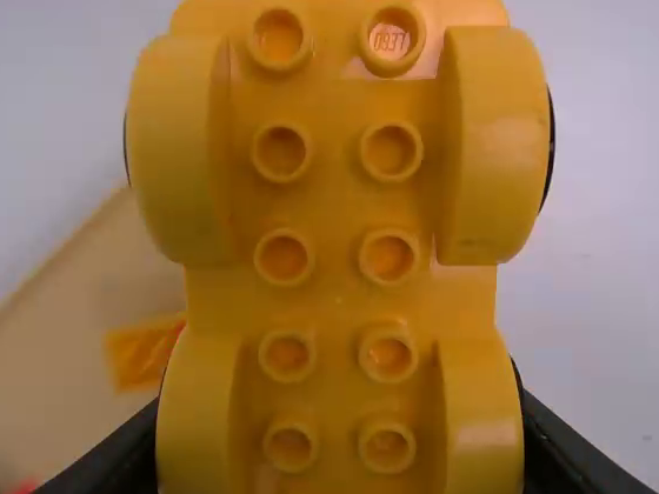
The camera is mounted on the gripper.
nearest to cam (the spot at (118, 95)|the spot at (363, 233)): the spot at (363, 233)
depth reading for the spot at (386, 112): 66 mm
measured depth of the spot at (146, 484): 69 mm
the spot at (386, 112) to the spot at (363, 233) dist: 18 mm
